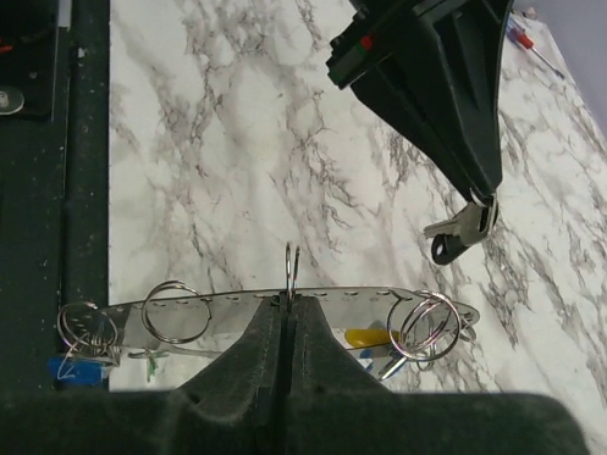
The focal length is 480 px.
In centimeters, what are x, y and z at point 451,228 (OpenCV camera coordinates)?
(7.2, 0.1, 23.0)

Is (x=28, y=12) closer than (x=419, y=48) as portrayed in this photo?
No

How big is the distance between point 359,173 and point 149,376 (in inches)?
11.30

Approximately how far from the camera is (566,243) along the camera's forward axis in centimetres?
57.8

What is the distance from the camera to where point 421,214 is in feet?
1.667

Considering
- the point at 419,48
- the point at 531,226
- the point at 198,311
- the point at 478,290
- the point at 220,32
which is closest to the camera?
the point at 198,311

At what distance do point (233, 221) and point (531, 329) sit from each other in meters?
0.329

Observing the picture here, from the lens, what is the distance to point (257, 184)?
448mm

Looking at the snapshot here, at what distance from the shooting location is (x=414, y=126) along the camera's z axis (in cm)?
22.1

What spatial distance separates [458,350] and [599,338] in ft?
0.667

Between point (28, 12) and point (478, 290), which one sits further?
point (478, 290)

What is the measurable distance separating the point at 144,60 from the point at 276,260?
234mm

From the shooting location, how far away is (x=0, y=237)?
345mm

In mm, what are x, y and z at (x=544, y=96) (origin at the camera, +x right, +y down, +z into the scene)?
(364, -198, 718)

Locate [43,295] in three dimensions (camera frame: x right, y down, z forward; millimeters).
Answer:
(-184, 48, 338)

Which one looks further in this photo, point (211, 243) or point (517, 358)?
point (517, 358)

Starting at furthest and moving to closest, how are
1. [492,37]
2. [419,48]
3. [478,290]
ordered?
[478,290], [492,37], [419,48]

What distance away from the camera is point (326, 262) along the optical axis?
0.436 meters

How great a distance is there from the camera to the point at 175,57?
1.582 ft

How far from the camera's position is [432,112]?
0.693 feet

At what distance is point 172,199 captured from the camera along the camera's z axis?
0.409 meters

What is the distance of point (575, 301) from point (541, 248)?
72mm

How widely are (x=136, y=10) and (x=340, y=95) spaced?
0.229 m
